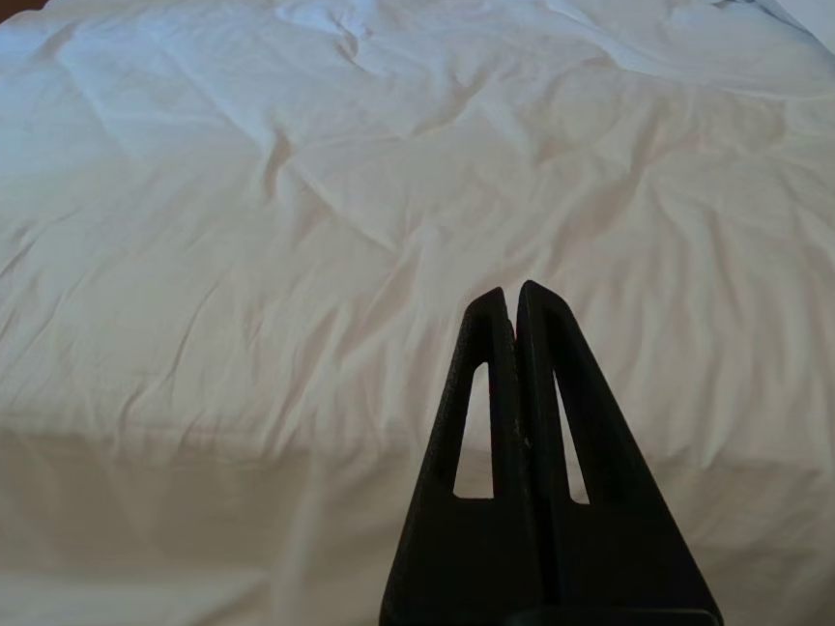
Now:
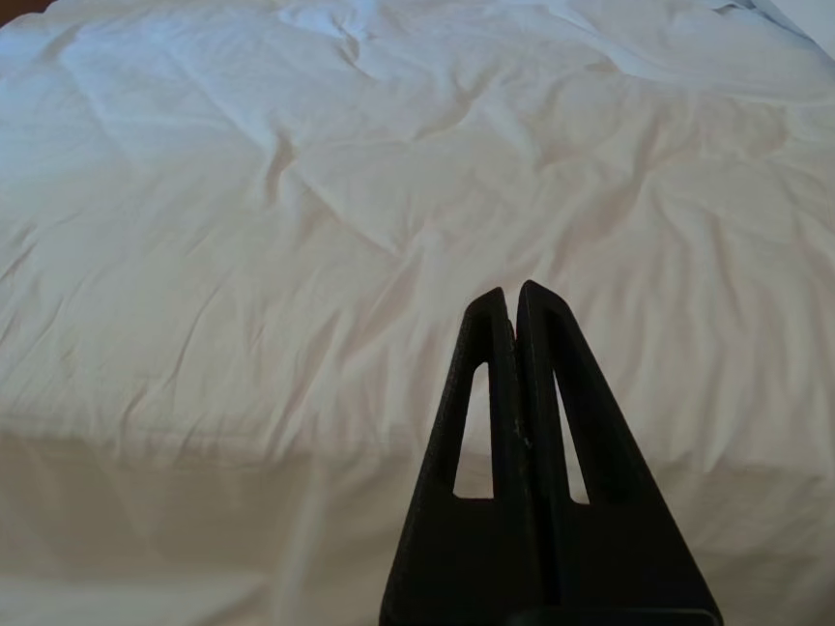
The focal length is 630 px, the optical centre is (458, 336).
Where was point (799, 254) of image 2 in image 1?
[797, 249]
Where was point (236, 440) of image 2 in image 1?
[234, 436]
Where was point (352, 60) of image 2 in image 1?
[350, 56]
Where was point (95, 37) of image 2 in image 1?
[92, 34]
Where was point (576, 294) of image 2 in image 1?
[574, 289]
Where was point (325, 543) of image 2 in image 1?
[324, 539]
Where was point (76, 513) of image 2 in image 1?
[76, 510]
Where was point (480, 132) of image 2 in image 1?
[478, 128]
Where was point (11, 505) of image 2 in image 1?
[10, 502]
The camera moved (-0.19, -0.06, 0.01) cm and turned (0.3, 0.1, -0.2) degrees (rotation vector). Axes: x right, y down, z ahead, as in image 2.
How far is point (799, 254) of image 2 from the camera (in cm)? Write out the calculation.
Same point in image 1: (797, 249)
Lens distortion: small
Without the rotation = (797, 249) rotated by (-0.3, -0.1, 0.2) degrees = (796, 254)
Parallax in x = 796 - 799 = -3 px, too small to triangulate
Depth ~ 42.3 cm
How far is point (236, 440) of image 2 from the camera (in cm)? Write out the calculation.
Same point in image 1: (234, 436)
Lens distortion: small
Without the rotation = (234, 436) rotated by (-0.3, -0.1, 0.2) degrees = (232, 439)
Parallax in x = 232 - 236 = -4 px, too small to triangulate
Depth ~ 37.2 cm
